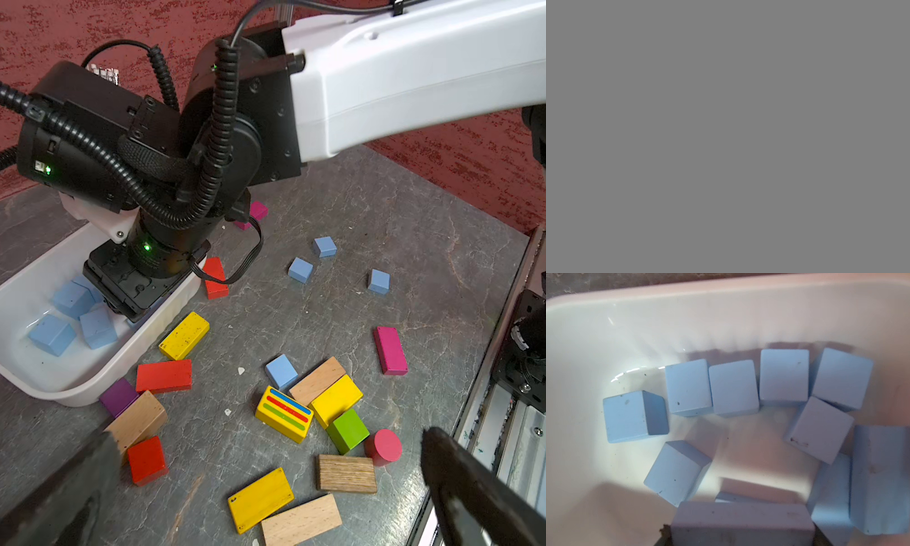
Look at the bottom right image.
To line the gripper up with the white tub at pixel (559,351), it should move 112 mm left and 75 mm up.
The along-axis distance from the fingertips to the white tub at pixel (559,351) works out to 61 mm.
